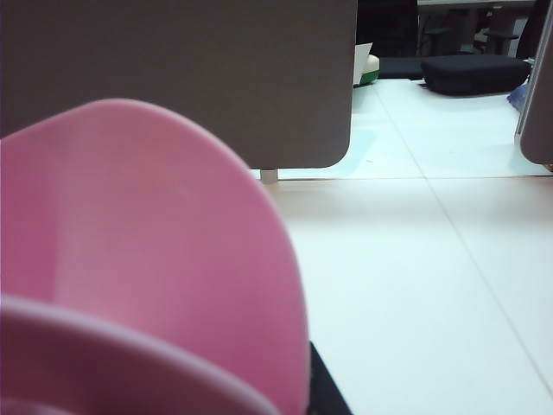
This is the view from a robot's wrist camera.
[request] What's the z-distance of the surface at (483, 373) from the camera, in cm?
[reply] Around 26.0 centimeters.
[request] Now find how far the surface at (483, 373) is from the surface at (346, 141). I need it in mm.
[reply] Around 296 millimeters.
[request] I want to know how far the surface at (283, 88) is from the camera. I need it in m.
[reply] Around 0.446 meters.
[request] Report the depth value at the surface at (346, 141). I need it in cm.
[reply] Around 48.1 centimeters.
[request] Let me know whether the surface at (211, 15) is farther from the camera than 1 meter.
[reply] Nope.
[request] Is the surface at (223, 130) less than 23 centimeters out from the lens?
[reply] Nope.
